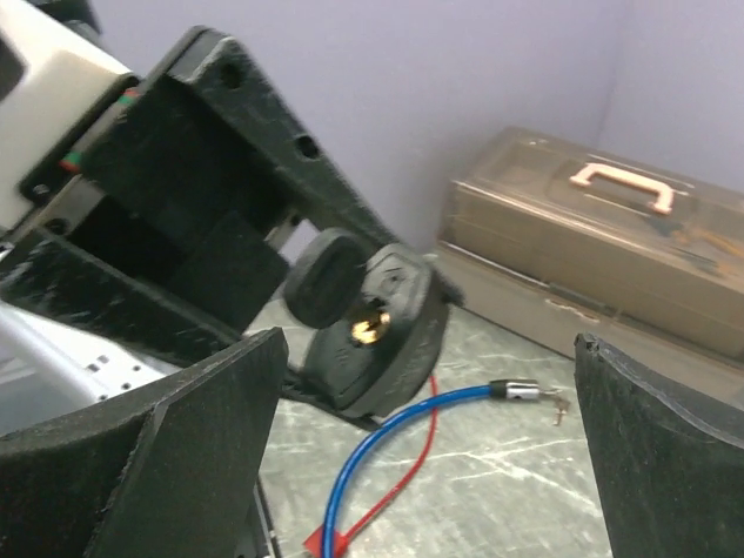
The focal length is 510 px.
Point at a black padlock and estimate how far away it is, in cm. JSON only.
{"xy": [373, 353], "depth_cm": 16.1}
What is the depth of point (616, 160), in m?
0.67
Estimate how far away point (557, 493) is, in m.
0.56
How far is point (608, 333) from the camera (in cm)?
61.4
